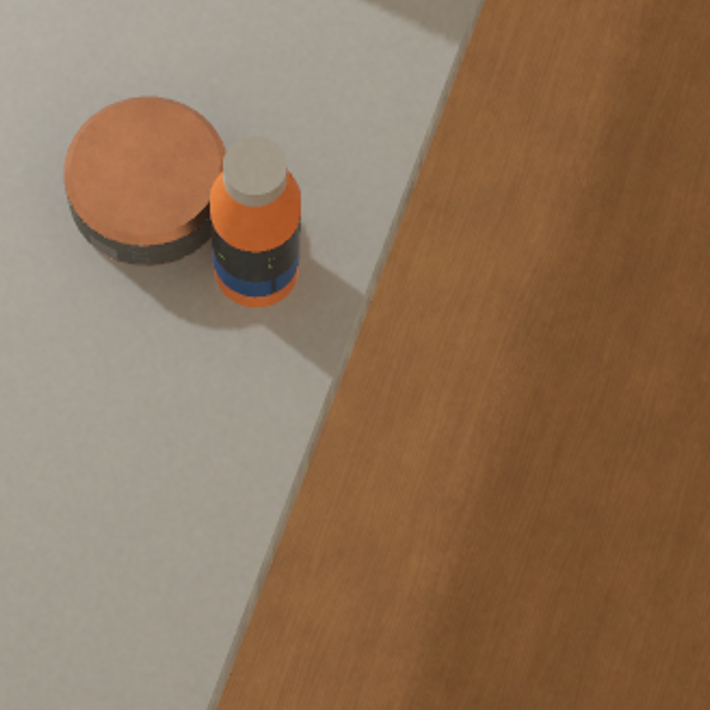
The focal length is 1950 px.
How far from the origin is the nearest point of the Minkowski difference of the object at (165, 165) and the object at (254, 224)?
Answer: 0.6 cm
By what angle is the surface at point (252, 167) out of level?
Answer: 0 degrees
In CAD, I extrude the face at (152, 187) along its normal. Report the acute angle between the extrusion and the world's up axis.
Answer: 0 degrees
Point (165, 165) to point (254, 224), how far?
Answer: 9.8 cm
